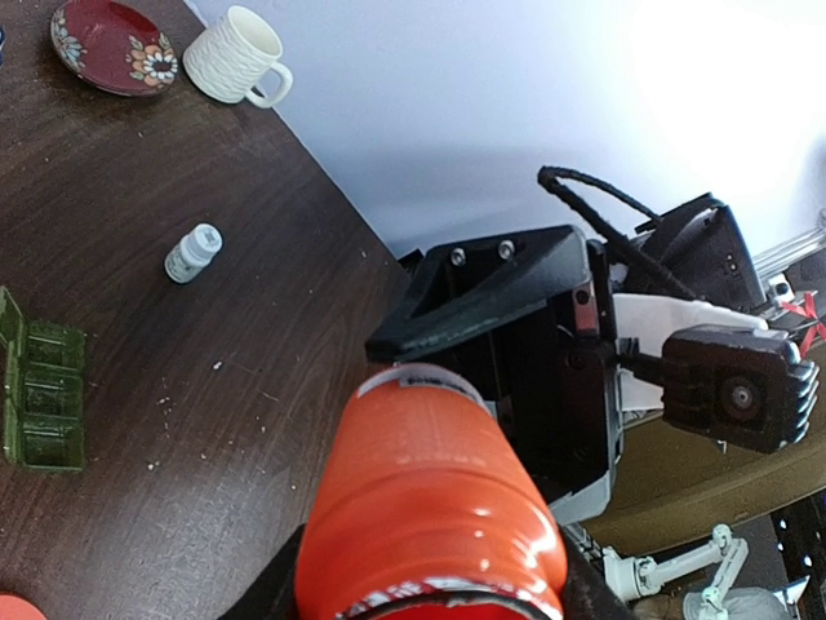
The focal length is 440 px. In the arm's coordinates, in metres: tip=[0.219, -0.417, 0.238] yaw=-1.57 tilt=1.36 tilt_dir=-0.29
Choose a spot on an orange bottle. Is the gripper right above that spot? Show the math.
Orange bottle: pixel (431, 526)
Going straight down, the gripper lands at: (128, 573)
Gap right in the picture ≈ -0.030 m, ignoring height (the point only appears right of the landing spot because of the viewpoint)
Gap up in the picture ≈ -0.007 m, ignoring height (the point only appears above the landing spot because of the viewpoint)
Picture right, in the arm's axes = (cos(yaw), sin(yaw)) = (cos(-1.57), sin(-1.57)) = (0.001, -1.000)
Picture up, in the arm's axes = (-sin(yaw), cos(yaw)) = (1.000, 0.001)
Move = gap right * picture right + gap up * picture up = -0.030 * (0.001, -1.000) + (-0.007) * (1.000, 0.001) = (-0.007, 0.030) m
Target = tip + move = (0.219, -0.417) + (-0.007, 0.030) = (0.212, -0.387) m
Length of the move = sqrt((-0.007)^2 + 0.030^2) = 0.031 m
Lined up (within 0.02 m)? 0.031 >= 0.02, so no
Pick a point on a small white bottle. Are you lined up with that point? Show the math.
Small white bottle: pixel (194, 252)
Going straight down, the gripper lands at: (128, 573)
Gap right in the picture ≈ -0.056 m, ignoring height (the point only appears right of the landing spot because of the viewpoint)
Gap up in the picture ≈ 0.218 m
Picture right, in the arm's axes = (cos(yaw), sin(yaw)) = (cos(-1.57), sin(-1.57)) = (0.001, -1.000)
Picture up, in the arm's axes = (-sin(yaw), cos(yaw)) = (1.000, 0.001)
Move = gap right * picture right + gap up * picture up = -0.056 * (0.001, -1.000) + 0.218 * (1.000, 0.001) = (0.218, 0.056) m
Target = tip + move = (0.219, -0.417) + (0.218, 0.056) = (0.437, -0.361) m
Length of the move = sqrt(0.218^2 + 0.056^2) = 0.225 m
Lined up (within 0.02 m)? 0.225 >= 0.02, so no
